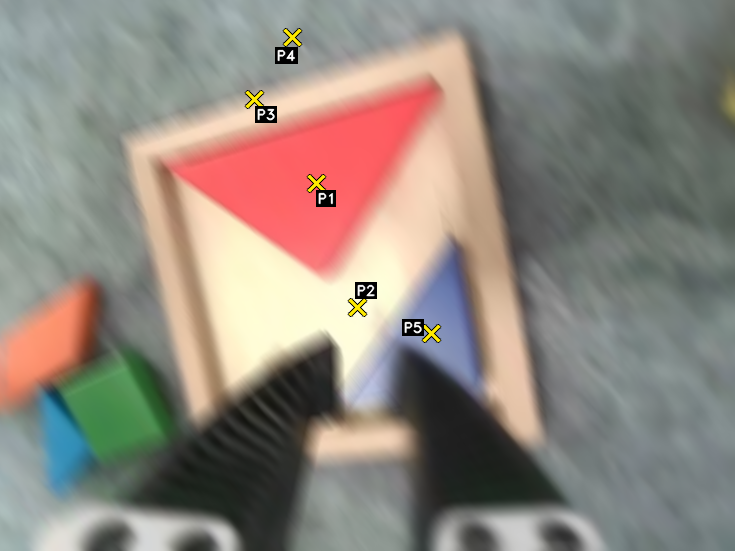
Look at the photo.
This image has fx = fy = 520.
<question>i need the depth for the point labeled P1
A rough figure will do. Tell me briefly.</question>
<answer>Maybe 168 mm.</answer>
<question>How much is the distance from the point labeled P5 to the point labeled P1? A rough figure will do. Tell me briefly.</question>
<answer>~62 mm</answer>
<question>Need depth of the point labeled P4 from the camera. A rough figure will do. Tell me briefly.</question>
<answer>Close to 172 mm.</answer>
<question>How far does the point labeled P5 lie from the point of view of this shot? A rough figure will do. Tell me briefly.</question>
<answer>170 mm from the camera.</answer>
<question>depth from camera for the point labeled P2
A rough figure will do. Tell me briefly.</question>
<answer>It's roughly 178 mm from the lens.</answer>
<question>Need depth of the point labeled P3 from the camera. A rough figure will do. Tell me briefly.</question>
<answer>The camera is 179 mm from the point labeled P3.</answer>
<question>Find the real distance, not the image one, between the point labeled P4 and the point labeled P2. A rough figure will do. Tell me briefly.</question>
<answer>Roughly 93 mm in a straight line.</answer>
